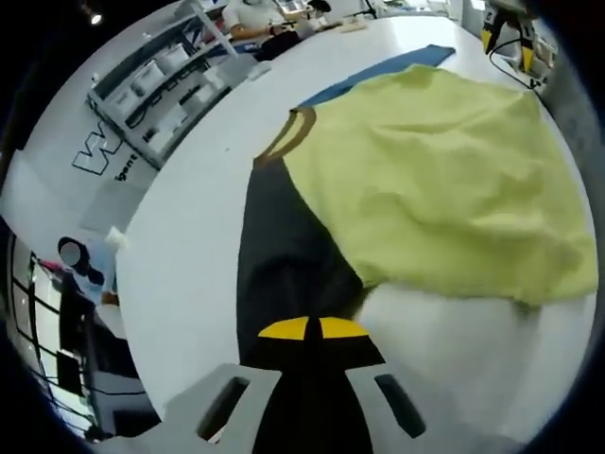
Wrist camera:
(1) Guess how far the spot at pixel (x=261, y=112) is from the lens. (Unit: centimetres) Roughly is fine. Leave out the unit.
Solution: 39
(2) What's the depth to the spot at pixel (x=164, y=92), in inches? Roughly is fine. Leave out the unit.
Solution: 63
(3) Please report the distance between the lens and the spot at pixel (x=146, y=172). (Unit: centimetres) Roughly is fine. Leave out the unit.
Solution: 174
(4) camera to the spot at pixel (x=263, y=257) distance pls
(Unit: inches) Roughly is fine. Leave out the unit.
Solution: 7
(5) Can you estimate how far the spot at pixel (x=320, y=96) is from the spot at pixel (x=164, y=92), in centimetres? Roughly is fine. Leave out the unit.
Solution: 265
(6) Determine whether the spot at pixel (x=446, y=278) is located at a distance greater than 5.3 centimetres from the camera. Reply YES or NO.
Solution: YES
